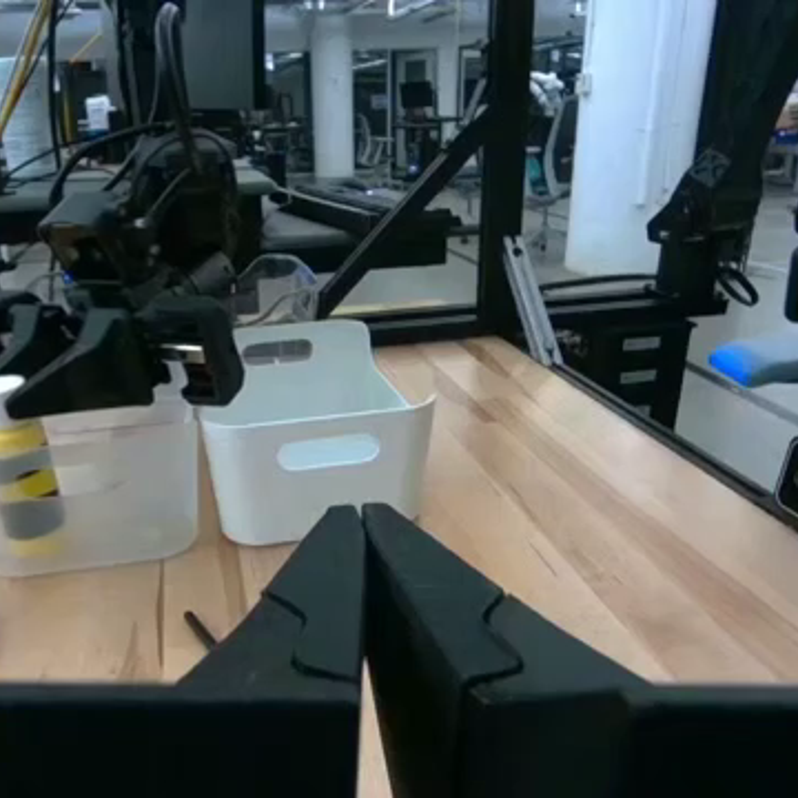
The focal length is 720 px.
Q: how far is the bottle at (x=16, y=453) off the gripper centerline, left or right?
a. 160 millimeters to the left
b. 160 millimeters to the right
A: a
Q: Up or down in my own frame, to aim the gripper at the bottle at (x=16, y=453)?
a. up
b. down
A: b
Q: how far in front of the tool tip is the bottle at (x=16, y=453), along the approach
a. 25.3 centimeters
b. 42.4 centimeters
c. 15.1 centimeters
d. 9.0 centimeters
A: a
